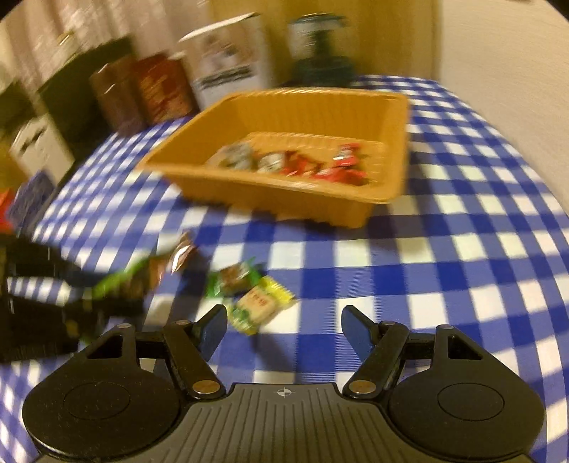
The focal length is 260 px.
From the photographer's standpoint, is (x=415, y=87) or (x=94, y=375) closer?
(x=94, y=375)

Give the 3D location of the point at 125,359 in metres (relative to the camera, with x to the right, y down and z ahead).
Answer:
(-0.045, 0.032, 0.061)

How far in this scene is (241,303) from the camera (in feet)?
0.627

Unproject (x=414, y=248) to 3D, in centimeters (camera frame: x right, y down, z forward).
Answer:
(11.0, 0.2, 20.8)

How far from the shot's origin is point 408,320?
0.171 meters

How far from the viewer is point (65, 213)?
0.366 m

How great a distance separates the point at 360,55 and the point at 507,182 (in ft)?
1.440

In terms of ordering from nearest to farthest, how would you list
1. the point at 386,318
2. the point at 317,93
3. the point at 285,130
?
the point at 386,318
the point at 317,93
the point at 285,130

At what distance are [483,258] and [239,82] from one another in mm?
470

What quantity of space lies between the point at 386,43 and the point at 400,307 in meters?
0.584

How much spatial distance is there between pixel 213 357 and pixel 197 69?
481mm

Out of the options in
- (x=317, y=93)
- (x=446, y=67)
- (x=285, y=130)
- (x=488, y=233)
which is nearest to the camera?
(x=488, y=233)

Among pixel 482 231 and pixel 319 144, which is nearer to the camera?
pixel 482 231

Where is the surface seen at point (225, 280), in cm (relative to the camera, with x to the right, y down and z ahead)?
(-4.7, 2.7, 20.5)

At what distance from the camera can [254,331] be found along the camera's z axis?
0.184m

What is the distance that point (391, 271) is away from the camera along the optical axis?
0.199 meters

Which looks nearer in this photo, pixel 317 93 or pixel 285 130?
pixel 317 93

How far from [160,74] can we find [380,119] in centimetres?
44.9

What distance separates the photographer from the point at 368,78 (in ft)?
1.636

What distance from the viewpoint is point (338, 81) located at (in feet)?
1.395

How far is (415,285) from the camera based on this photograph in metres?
0.187

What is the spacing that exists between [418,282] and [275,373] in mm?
126

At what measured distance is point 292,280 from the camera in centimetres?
21.2
